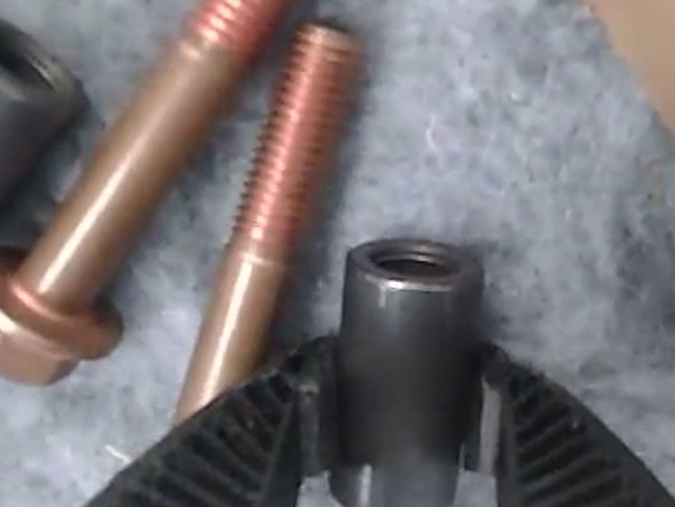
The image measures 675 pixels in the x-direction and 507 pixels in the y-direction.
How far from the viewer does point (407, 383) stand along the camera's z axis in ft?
0.35

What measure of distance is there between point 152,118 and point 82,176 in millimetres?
12

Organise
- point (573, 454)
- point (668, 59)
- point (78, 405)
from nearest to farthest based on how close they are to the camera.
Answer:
point (668, 59)
point (573, 454)
point (78, 405)

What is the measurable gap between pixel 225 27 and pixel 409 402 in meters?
0.05

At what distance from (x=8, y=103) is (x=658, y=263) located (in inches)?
3.28

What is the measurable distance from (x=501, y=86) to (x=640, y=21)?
2.8cm

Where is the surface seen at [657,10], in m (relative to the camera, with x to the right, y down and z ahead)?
(0.027, -0.021, 0.071)

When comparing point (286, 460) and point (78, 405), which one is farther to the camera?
point (78, 405)

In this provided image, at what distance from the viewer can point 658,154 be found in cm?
10.9

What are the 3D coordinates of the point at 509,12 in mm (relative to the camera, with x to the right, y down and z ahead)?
(22, -30, 105)

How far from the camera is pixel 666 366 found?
117mm

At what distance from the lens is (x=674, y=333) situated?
11.6cm

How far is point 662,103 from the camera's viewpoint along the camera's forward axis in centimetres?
9.9

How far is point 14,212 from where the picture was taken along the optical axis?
0.12 meters

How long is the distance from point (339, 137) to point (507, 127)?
2.2 cm

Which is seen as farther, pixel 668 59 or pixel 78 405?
pixel 78 405

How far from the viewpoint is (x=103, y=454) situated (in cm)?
12.8

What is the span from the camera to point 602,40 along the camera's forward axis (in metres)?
0.10

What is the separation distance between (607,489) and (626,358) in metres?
0.03

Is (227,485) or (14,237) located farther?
(14,237)

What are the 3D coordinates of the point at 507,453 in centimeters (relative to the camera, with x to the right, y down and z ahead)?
(2.0, 2.4, 10.1)

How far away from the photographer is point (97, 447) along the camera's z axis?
5.02 inches

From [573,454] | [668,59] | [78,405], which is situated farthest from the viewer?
[78,405]
